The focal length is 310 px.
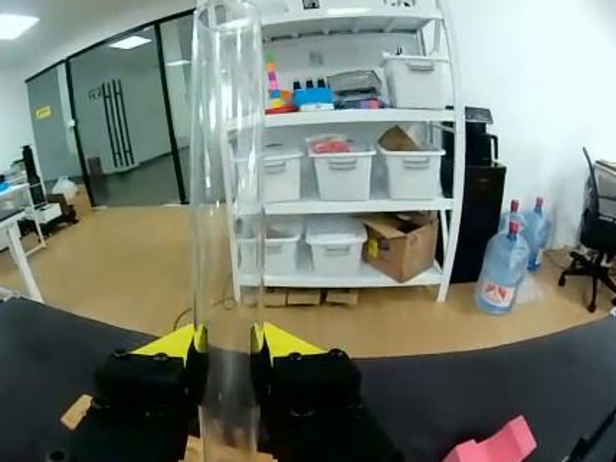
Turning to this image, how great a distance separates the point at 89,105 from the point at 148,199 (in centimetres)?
154.6

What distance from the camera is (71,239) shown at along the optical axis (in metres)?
2.52

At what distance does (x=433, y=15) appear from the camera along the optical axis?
103.2 centimetres

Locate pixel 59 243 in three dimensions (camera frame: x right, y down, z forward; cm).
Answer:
(-257.4, 17.5, 242.4)

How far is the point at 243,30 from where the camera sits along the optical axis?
0.281 ft

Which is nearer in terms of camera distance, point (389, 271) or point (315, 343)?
point (315, 343)

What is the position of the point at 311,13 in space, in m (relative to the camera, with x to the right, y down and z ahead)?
(0.071, -0.959, 1.113)

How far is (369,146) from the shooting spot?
1444mm

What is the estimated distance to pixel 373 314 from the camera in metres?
1.56

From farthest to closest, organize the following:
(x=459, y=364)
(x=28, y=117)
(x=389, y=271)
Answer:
(x=28, y=117) > (x=389, y=271) > (x=459, y=364)

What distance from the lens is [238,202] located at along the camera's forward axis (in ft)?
0.29

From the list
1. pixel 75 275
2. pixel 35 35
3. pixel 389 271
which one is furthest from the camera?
pixel 35 35

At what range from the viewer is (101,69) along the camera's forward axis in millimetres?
2764

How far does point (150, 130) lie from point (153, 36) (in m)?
1.16

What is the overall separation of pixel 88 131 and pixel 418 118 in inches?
154.52

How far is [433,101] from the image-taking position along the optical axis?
1.18 metres

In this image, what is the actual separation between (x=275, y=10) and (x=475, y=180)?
134.7cm

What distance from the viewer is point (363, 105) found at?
4.193ft

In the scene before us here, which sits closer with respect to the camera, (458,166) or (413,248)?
(458,166)

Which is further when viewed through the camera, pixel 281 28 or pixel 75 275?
pixel 75 275

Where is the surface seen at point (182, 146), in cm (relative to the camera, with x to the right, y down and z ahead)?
(-141.9, -98.3, 318.3)

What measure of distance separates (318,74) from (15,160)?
4.47 m

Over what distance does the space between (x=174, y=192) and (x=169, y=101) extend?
110.9cm
